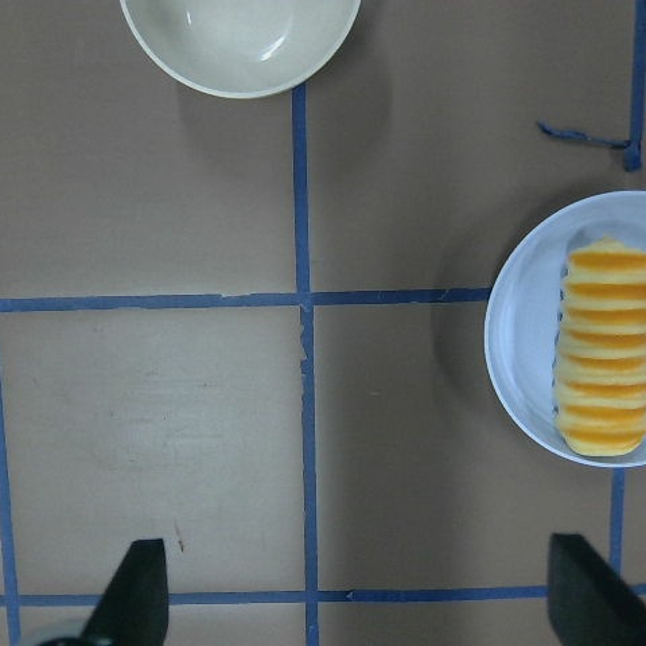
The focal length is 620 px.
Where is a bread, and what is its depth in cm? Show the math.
Location: (604, 373)
Edge pixels: (600, 455), (613, 240)
Apparent size = sqrt((613 - 600)^2 + (455 - 240)^2) = 215 px
Physical size: about 15.1 cm
Distance = focal length * physical size / apparent size = 620 * 15.1 / 215 = 43.5 cm
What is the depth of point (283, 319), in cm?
47.2
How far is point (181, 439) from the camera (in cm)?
48.5
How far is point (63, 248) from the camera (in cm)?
46.6
